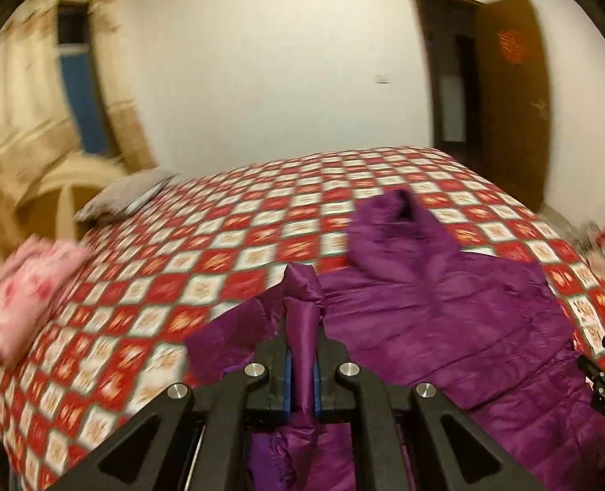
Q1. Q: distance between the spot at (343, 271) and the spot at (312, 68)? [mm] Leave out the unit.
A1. 1963

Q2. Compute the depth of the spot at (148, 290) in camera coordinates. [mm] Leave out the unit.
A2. 506

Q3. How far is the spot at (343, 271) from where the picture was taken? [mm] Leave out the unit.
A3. 424

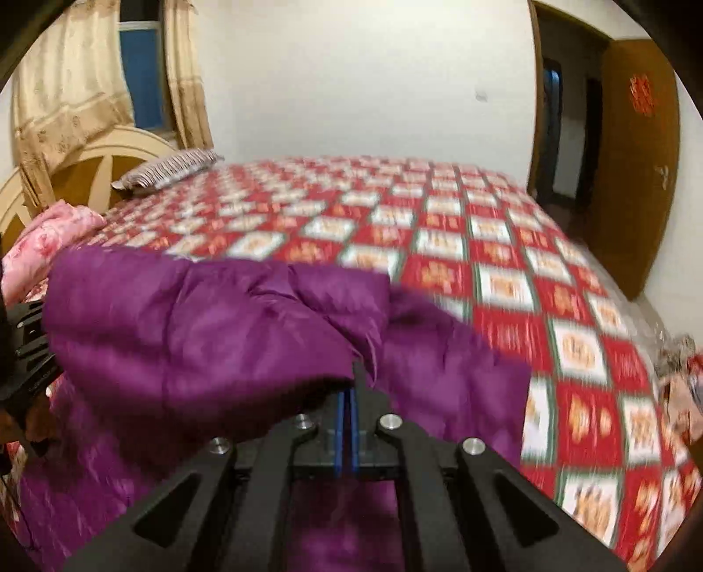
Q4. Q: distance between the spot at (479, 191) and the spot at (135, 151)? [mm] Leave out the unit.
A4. 1776

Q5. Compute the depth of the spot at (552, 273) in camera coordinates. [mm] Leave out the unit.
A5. 328

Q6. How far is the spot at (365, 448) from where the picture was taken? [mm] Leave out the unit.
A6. 74

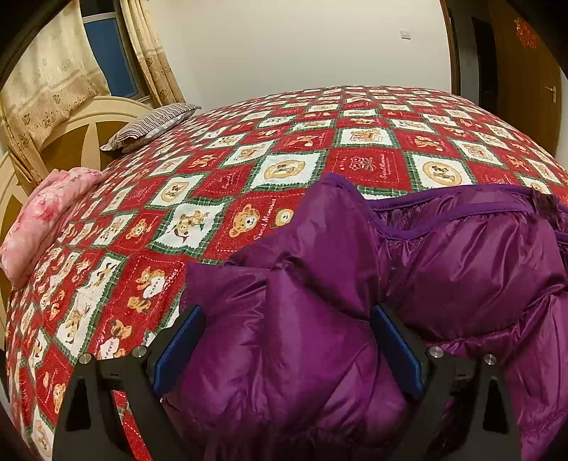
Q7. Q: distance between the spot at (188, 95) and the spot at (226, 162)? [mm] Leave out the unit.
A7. 1912

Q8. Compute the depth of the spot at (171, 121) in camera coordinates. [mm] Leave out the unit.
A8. 1001

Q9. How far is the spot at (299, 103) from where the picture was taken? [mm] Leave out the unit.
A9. 594

